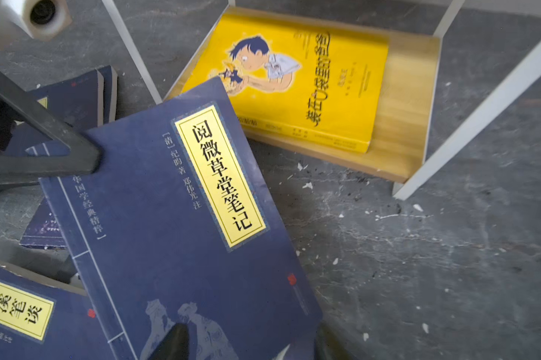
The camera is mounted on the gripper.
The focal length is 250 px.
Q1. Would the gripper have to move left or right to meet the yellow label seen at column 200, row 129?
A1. left

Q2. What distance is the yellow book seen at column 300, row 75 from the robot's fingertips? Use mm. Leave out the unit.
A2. 257

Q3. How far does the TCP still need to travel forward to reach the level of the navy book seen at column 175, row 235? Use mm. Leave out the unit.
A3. 74

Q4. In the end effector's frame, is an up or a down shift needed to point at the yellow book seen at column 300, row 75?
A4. up

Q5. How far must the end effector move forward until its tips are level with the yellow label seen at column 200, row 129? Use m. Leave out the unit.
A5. 0.117

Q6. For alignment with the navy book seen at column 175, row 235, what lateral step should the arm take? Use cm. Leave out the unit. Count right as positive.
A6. -5.3

